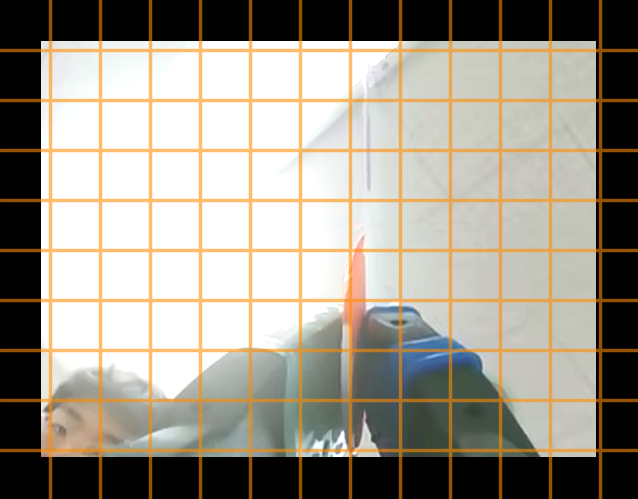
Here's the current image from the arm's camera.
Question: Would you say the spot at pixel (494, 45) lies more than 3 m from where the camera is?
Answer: no

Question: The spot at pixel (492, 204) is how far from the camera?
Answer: Maybe 1.36 m.

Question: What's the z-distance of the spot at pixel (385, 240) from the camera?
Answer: About 1.53 m from the camera.

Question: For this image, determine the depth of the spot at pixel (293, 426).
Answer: It's 0.10 m away.

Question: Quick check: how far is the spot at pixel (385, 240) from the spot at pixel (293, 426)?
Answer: About 1.44 m apart.

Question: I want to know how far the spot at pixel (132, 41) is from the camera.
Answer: About 1.63 m.

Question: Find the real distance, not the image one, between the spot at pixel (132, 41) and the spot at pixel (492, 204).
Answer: Roughly 0.87 m in a straight line.

